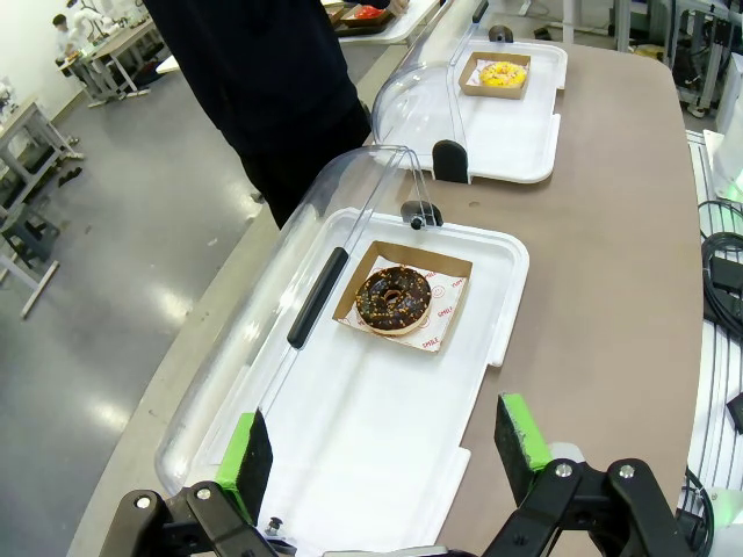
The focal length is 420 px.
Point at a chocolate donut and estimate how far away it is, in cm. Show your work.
Location: (392, 301)
Opposite edges: (355, 301), (430, 301)
Apparent span = 430 - 355 = 75 px
Physical span ≈ 9.2 cm
Distance = focal length · physical span / apparent span = 420 · 9.2 / 75 = 51.5 cm
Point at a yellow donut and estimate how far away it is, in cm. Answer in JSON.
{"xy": [502, 74], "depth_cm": 71.5}
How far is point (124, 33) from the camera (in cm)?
309.6
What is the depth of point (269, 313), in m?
0.363
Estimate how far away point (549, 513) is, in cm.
7.5
